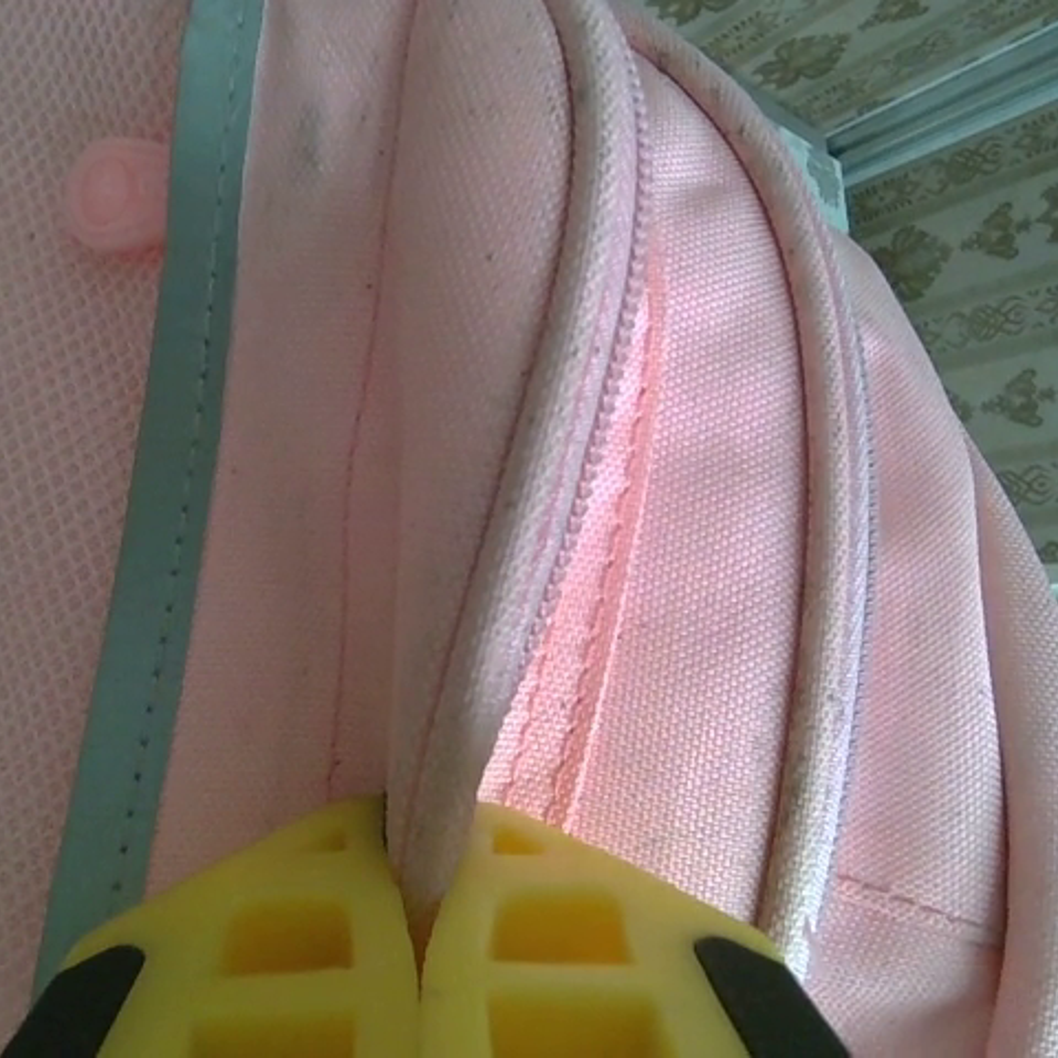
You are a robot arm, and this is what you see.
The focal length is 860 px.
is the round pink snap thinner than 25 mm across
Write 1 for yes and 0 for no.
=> 1
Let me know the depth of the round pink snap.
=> 97 mm
